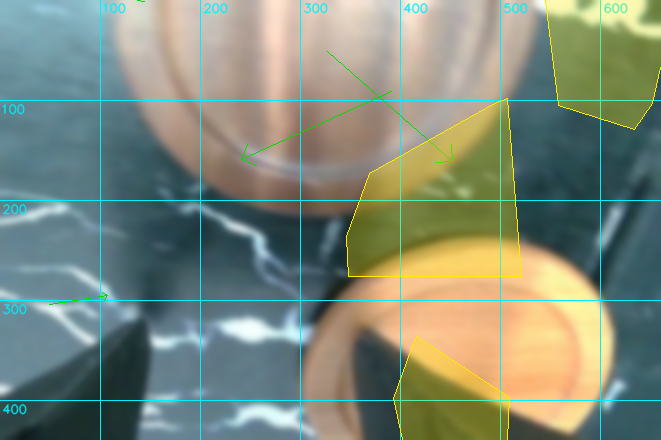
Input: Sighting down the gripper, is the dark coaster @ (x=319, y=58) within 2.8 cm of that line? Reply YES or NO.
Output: NO.
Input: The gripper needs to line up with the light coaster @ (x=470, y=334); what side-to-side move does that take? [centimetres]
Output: 6.4 to the right
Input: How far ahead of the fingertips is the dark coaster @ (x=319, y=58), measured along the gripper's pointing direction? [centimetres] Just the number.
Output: 2.8
